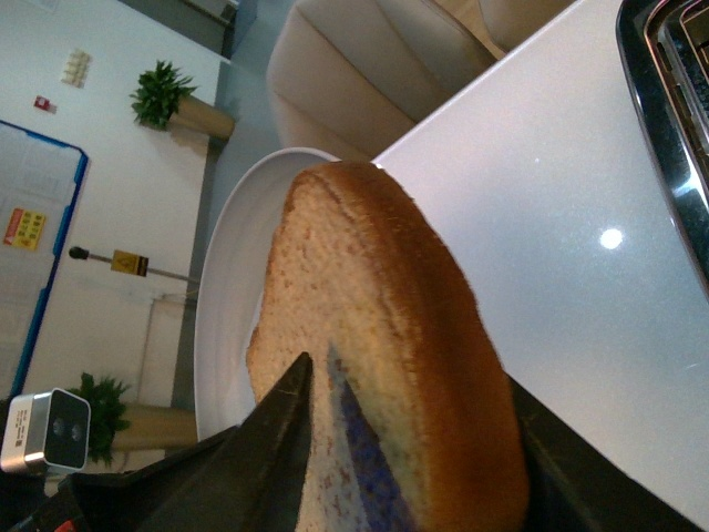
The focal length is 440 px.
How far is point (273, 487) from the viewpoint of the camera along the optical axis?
2.72 inches

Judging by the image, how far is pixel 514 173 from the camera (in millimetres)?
527

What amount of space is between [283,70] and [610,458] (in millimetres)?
834

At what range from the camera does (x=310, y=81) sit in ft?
2.885

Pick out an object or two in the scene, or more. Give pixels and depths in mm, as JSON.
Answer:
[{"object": "bread", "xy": [377, 311], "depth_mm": 75}, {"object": "plate", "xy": [227, 288], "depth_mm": 269}]

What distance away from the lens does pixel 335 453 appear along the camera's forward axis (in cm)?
10.5

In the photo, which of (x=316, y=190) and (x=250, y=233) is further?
(x=250, y=233)

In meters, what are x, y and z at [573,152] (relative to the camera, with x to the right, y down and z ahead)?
(0.235, -0.128, 0.471)

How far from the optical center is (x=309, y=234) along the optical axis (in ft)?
0.349

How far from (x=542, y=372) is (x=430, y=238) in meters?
0.412

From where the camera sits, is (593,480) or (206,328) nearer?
(593,480)

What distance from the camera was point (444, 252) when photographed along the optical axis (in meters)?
0.077

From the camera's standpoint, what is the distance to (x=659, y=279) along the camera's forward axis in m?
0.375

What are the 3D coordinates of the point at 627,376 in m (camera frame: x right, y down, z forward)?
(0.234, 0.090, 0.375)

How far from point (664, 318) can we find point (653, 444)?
0.103 m

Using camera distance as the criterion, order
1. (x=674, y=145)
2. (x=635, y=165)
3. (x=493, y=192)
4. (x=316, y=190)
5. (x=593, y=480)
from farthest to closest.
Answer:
(x=493, y=192) → (x=635, y=165) → (x=674, y=145) → (x=316, y=190) → (x=593, y=480)

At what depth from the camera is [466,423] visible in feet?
0.215

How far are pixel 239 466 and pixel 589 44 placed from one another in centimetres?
58.1
